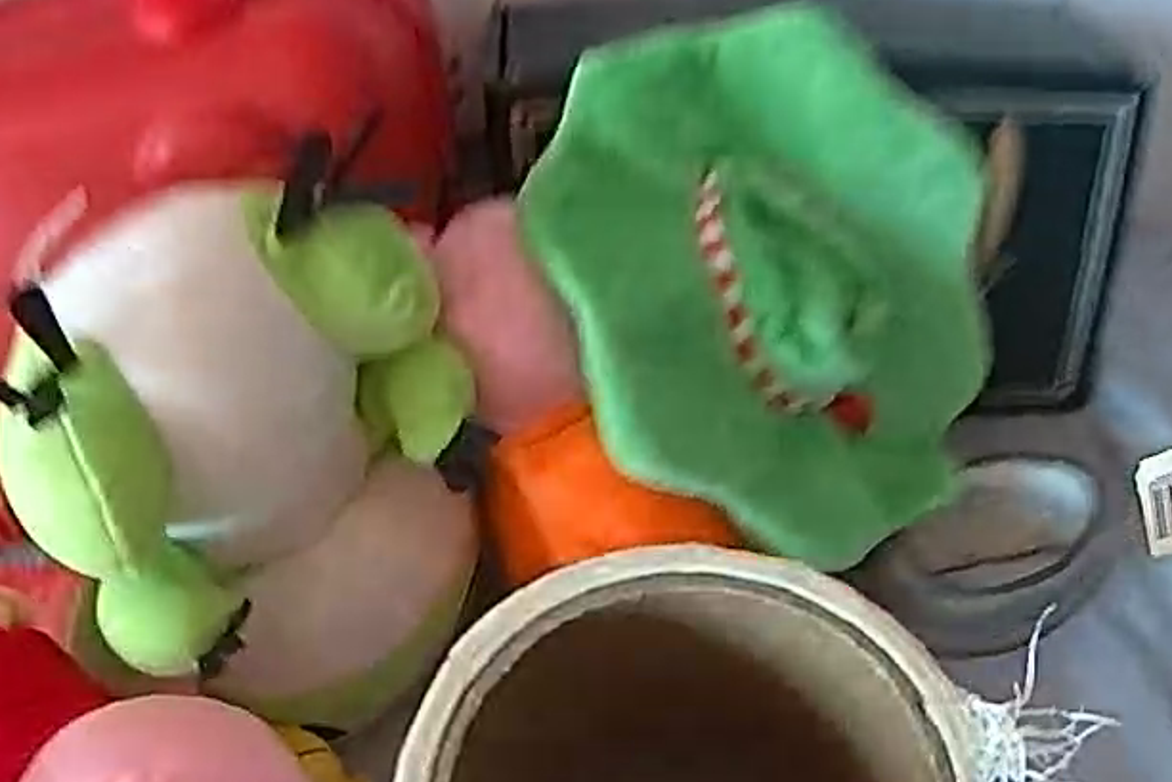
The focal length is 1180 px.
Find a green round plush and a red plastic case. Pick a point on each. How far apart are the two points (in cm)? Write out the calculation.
Green round plush: at (759, 276), depth ≈ 42.1 cm
Red plastic case: at (90, 157), depth ≈ 34.2 cm
Gap in the image plane ≈ 22.6 cm
Depth gap = 42.1 - 34.2 = 7.9 cm
Distance = √(gap in the image plane² + depth gap²) = √(22.6² + 7.9²) = 23.9 cm
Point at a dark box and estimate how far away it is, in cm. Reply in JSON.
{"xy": [1069, 199], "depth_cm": 48.2}
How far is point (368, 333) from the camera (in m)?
0.352
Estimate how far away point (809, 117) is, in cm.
43.4
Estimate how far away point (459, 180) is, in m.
0.426
